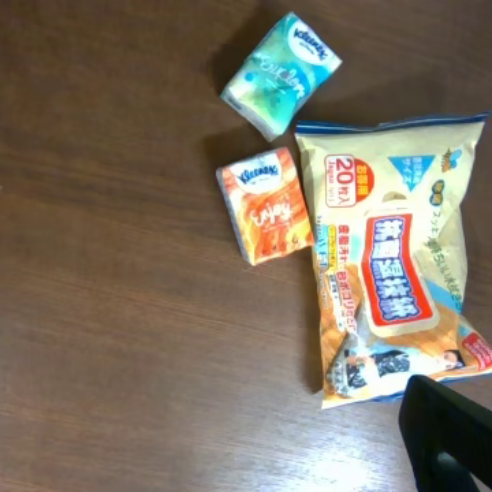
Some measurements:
Input: Using the usual image convention with the origin at the top-left corner, which has a greater row index: the orange pack @ (x=260, y=185) or the packet @ (x=290, y=63)?
Output: the orange pack
Input: Viewing this photo on a small screen that starts at the top and scrolls down, which of the orange pack @ (x=260, y=185) or the packet @ (x=290, y=63) comes into view last?
Output: the orange pack
Input: If I rotate the picture 90 degrees clockwise, is the gripper above or below the orange pack @ (x=260, y=185)?
Output: above
